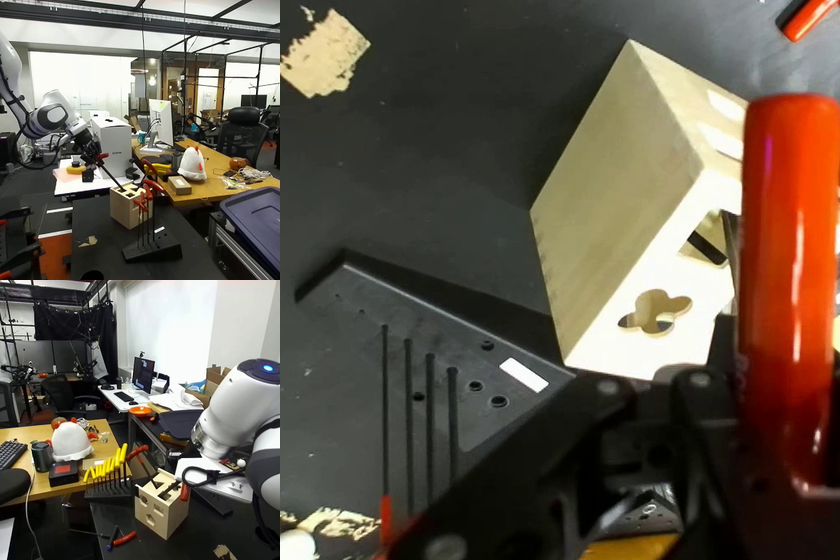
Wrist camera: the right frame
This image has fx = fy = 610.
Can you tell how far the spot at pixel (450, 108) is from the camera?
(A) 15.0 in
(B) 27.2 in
A
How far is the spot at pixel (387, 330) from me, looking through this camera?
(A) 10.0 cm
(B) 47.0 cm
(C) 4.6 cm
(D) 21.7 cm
B
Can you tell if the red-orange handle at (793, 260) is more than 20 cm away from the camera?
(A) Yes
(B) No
B
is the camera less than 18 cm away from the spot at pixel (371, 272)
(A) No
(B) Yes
A
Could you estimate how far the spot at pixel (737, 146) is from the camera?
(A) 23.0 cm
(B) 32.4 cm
B
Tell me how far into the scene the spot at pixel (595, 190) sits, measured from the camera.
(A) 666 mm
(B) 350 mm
B
